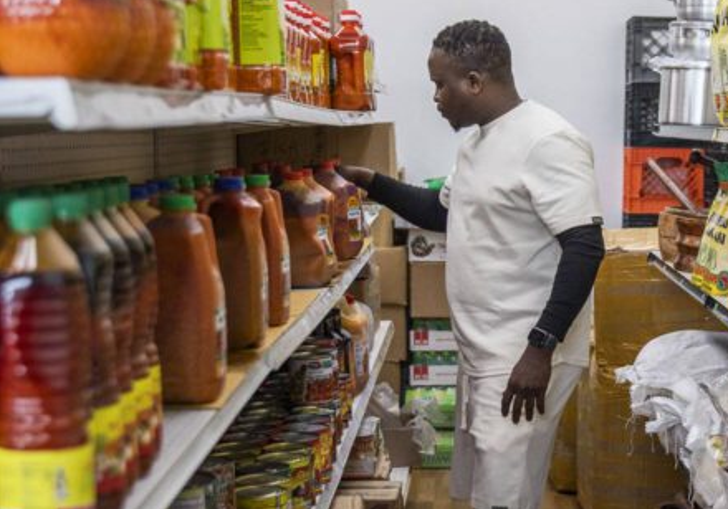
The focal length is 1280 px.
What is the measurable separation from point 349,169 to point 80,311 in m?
3.03

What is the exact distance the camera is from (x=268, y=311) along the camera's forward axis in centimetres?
255

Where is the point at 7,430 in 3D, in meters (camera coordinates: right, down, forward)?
(-0.33, 0.16, 1.22)

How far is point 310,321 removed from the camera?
2705 millimetres

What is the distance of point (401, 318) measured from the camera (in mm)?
6247

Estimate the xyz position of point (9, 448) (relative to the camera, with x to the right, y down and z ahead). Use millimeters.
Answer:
(-327, 181, 1219)

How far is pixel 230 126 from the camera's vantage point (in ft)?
12.6

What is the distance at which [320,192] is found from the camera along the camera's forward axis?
3451 mm

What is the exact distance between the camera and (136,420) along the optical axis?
1487mm

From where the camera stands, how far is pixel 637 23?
6.49 m

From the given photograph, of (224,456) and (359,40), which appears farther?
(359,40)

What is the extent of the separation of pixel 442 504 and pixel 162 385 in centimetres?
383

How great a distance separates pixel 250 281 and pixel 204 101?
63cm

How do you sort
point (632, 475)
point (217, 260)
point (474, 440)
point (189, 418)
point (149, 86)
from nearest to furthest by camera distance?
point (149, 86)
point (189, 418)
point (217, 260)
point (474, 440)
point (632, 475)

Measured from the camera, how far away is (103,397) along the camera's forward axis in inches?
52.8

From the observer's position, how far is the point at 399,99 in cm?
696

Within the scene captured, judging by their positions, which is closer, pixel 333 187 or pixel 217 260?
pixel 217 260

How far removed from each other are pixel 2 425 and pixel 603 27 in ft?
19.8

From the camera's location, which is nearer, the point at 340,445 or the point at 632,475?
the point at 340,445

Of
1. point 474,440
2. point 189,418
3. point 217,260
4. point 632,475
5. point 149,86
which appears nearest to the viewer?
point 149,86

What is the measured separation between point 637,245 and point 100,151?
8.85 ft

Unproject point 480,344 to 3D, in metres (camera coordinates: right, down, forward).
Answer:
(0.31, 0.24, 3.40)

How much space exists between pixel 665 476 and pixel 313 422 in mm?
1913
